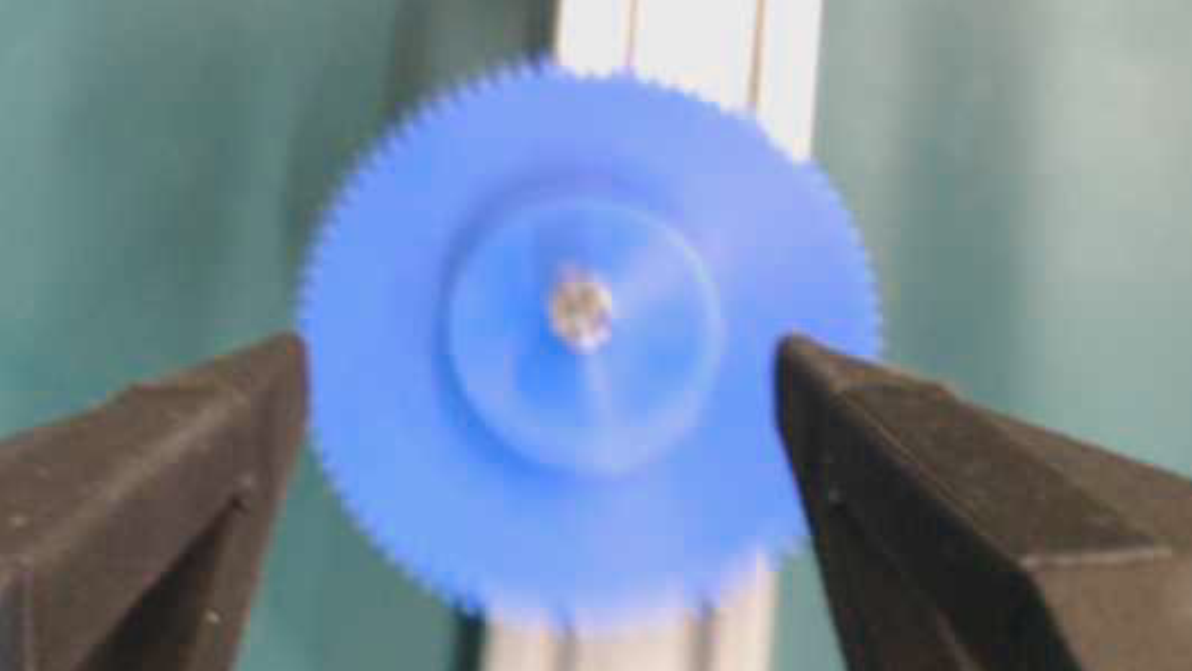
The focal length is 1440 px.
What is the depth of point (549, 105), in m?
0.311
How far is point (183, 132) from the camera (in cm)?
37.0
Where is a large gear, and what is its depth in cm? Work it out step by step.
Position in the image: (558, 274)
Endpoints: (472, 608), (676, 91)
Apparent size = √((676 − 472)² + (608 − 91)²) = 556 px
Actual size ≈ 11.7 cm
Depth = focal length × actual size ÷ apparent size = 1440 × 11.7 ÷ 556 = 30.3 cm
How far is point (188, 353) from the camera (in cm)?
35.4
